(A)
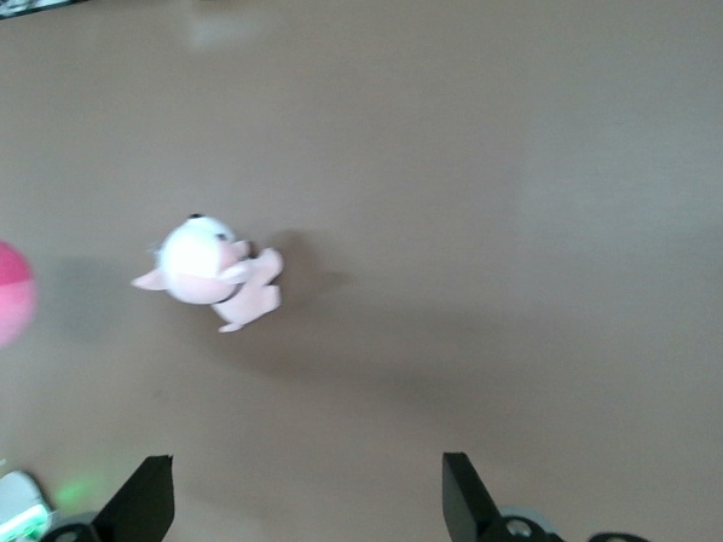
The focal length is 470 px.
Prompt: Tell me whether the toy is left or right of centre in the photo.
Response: left

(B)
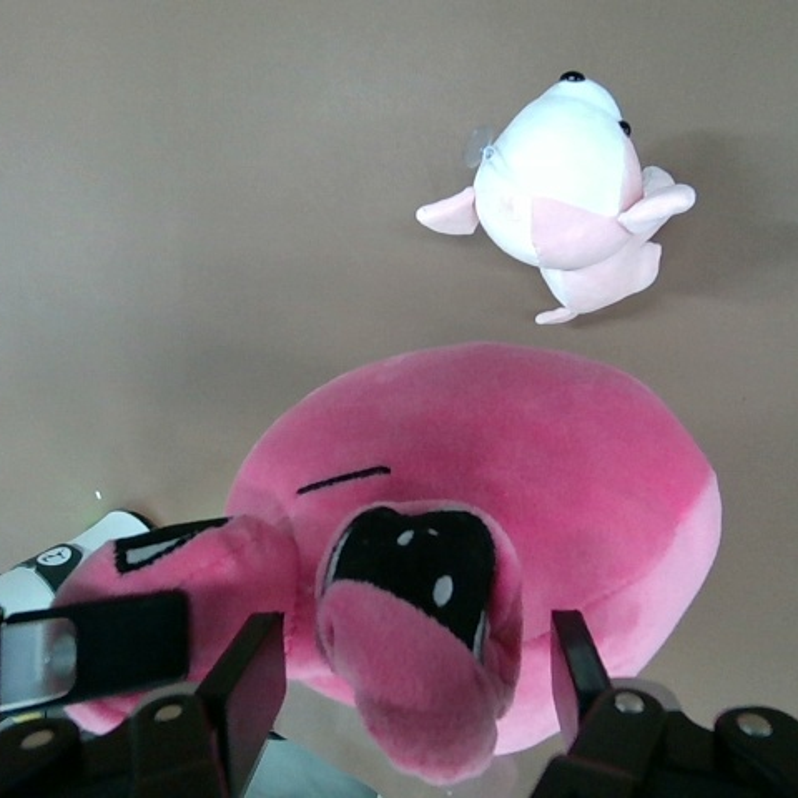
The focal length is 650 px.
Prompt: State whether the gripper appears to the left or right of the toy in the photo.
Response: left

